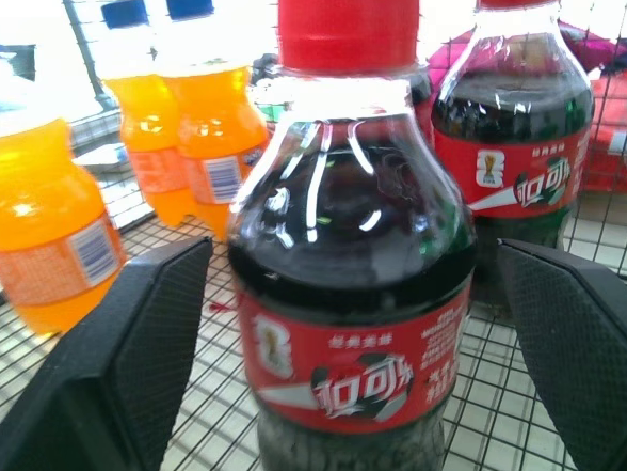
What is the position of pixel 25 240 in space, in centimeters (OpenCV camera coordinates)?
(-14.4, 0.3, 20.7)

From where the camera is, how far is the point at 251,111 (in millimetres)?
282

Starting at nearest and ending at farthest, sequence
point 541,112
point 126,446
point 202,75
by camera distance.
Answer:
point 126,446, point 541,112, point 202,75

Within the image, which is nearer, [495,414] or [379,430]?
[379,430]

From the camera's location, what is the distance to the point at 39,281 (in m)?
0.22

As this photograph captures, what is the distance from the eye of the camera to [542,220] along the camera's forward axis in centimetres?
18.6

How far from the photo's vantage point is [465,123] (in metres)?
0.18

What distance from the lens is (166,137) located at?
296 millimetres

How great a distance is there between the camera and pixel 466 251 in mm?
93

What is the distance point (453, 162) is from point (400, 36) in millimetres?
116

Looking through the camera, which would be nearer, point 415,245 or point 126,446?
point 126,446

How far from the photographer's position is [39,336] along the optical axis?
252mm

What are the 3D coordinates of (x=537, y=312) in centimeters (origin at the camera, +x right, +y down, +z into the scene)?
(4.6, 1.6, 8.6)

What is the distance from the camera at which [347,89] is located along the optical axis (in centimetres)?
8.4

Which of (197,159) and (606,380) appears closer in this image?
(606,380)

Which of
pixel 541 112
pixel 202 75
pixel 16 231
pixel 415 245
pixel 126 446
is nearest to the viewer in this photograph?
pixel 126 446

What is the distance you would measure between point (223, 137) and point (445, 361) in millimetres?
215

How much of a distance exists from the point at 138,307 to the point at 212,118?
0.23 meters

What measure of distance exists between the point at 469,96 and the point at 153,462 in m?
0.17

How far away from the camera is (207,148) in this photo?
27.4 cm

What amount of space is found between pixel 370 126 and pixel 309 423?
0.07 metres

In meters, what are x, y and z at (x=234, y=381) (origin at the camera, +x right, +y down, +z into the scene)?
(-0.040, 0.073, 0.210)

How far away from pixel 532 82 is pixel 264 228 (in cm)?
13.5
